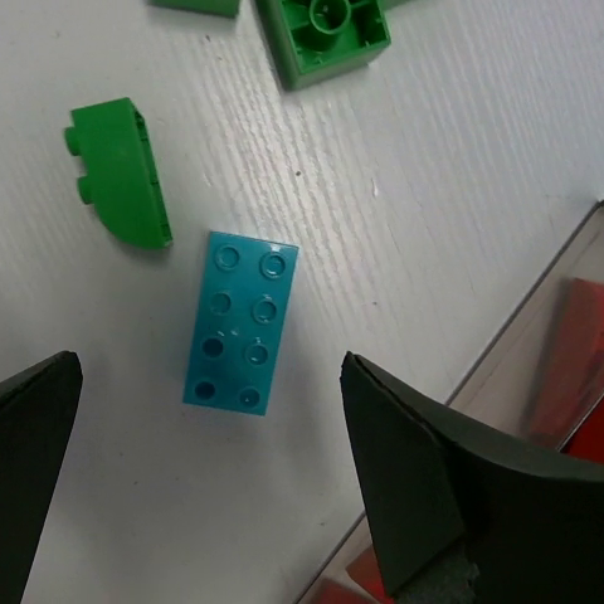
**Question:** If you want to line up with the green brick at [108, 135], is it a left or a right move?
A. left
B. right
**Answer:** A. left

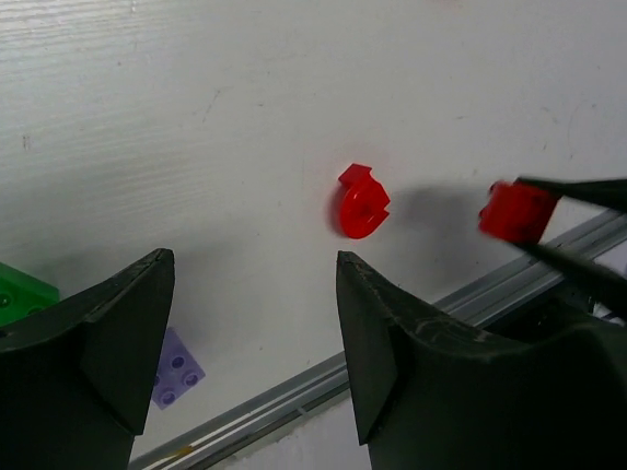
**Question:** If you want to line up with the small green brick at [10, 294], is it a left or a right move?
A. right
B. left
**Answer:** B. left

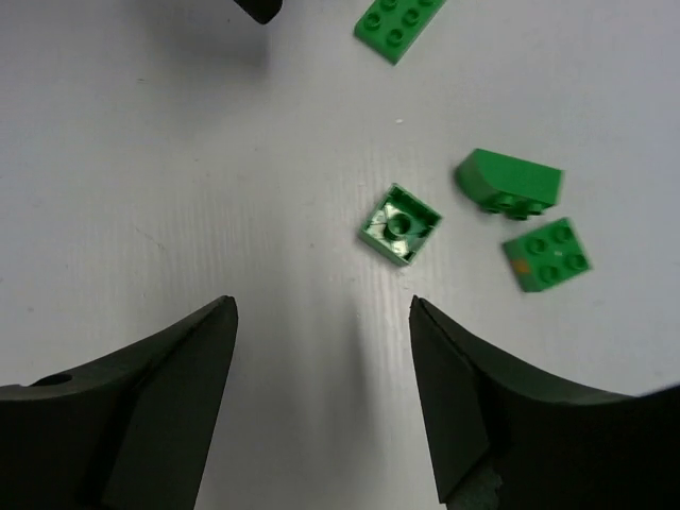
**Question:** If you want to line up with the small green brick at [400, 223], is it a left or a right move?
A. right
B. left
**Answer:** A. right

